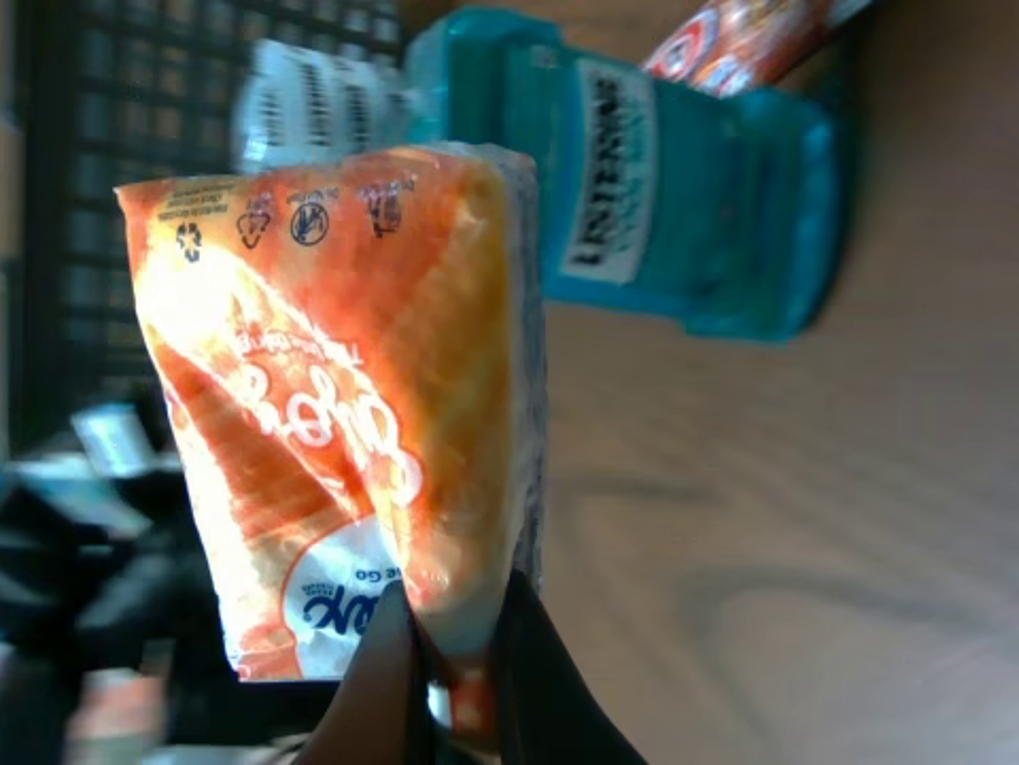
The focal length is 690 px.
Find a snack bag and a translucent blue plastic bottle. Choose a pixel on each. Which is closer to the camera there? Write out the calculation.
Snack bag: at (336, 279), depth ≈ 7.9 cm
Translucent blue plastic bottle: at (686, 177), depth ≈ 18.6 cm
Comparison: 7.9 < 18.6
Answer: snack bag
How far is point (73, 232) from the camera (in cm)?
43.4
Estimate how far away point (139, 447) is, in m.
0.366
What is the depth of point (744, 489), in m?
0.234
